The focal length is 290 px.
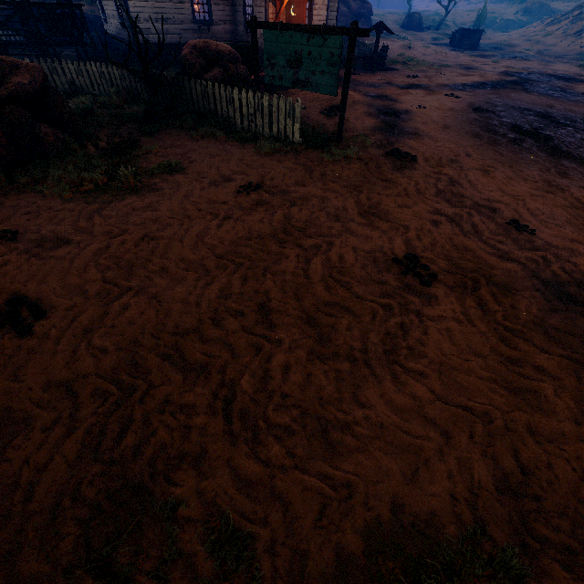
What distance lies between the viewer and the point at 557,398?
8.79ft

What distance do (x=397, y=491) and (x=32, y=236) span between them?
5484 millimetres

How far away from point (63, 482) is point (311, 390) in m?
1.96

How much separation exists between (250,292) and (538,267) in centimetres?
402

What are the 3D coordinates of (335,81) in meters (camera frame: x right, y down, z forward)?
(1.06, -5.12, 7.11)

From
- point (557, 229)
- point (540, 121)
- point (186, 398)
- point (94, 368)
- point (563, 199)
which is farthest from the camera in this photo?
point (540, 121)

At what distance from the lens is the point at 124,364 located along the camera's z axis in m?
2.81

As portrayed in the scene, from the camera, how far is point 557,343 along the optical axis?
10.3ft

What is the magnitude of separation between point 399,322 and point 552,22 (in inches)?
2356

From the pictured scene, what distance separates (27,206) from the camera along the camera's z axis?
16.0 feet

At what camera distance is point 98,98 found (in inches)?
400

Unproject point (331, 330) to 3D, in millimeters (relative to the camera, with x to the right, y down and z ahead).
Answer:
(432, 422, 3178)

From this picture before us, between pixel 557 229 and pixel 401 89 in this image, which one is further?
pixel 401 89

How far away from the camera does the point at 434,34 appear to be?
144 feet

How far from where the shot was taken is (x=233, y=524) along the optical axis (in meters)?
1.95

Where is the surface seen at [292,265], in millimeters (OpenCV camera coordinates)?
(6, -364, 3951)

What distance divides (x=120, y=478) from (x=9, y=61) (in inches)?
339

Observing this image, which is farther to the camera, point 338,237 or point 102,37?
point 102,37

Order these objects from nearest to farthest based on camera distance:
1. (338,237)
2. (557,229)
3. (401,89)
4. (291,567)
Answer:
(291,567), (338,237), (557,229), (401,89)

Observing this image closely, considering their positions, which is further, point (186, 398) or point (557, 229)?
point (557, 229)

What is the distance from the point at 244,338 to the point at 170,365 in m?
0.74

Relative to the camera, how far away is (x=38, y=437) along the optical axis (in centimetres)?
229

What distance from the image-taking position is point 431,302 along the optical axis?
3551 mm
